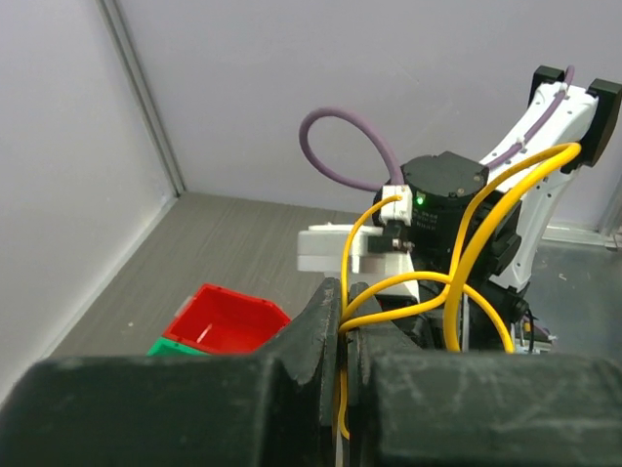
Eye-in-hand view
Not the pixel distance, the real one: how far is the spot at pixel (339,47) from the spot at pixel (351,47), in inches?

They're about 0.9 inches apart.

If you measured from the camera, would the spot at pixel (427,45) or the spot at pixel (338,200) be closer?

The spot at pixel (427,45) is the nearer one.

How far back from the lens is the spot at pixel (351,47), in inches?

I'd say 30.1 inches.

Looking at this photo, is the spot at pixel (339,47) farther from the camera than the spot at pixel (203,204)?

No

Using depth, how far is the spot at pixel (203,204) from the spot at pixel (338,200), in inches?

Roughly 13.3 inches.

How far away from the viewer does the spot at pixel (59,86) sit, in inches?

Around 30.5 inches.

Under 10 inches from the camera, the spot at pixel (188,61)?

No

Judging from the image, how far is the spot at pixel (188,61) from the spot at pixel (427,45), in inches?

Estimated: 18.9 inches.

